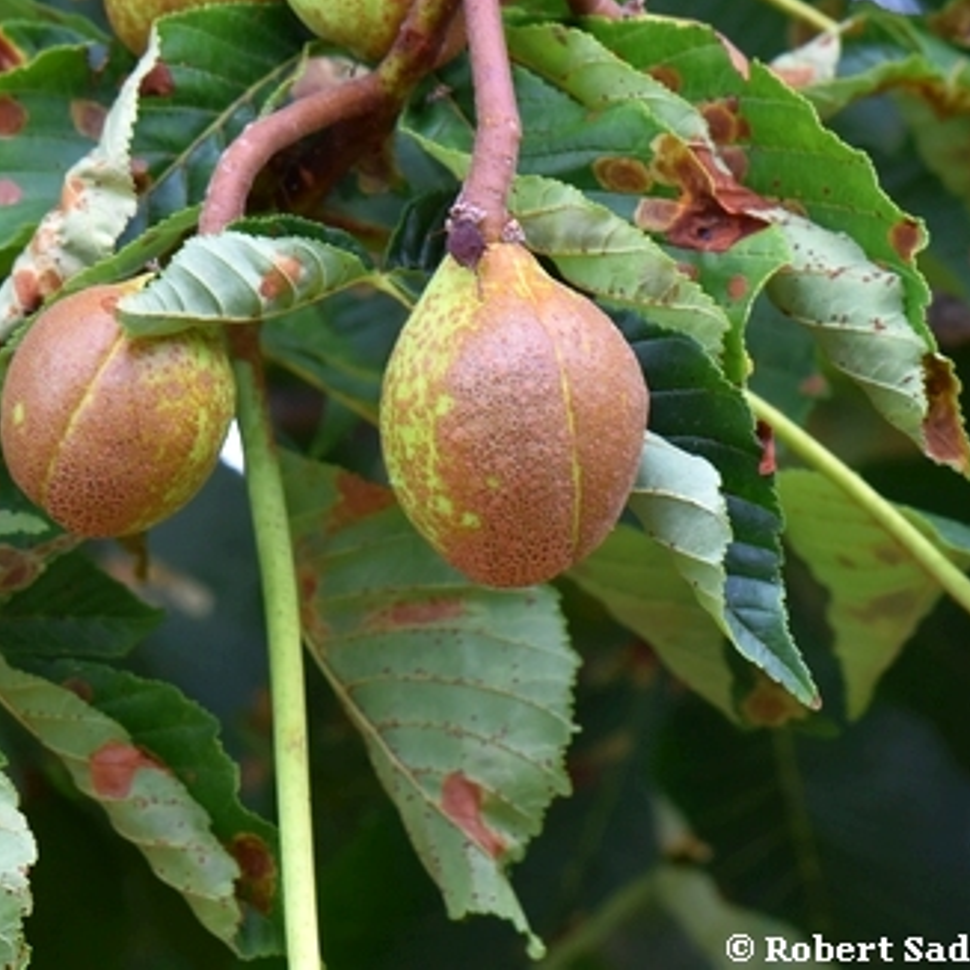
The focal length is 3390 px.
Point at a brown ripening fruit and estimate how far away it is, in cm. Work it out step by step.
Position in the image: (511, 419)
Opposite edges: (493, 244), (526, 582)
Size in pixels = √((526 - 493)² + (582 - 244)²) = 340 px
Physical size ≈ 4.6 cm
Depth = focal length × physical size / size in pixels = 3390 × 4.6 / 340 = 45.9 cm
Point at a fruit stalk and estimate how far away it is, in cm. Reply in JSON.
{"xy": [490, 117], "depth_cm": 46.9}
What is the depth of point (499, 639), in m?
0.554
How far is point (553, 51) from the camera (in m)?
0.522
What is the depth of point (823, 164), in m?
0.519
